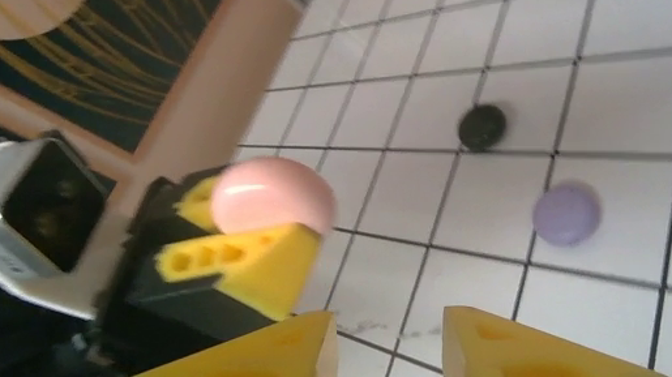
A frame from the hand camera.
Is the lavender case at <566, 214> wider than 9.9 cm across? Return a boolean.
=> False
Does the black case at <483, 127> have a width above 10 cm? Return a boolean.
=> False
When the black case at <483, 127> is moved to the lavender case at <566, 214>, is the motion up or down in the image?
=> Down.
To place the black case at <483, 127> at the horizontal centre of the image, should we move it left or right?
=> Left.
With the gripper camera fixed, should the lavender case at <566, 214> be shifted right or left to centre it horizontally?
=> Left.
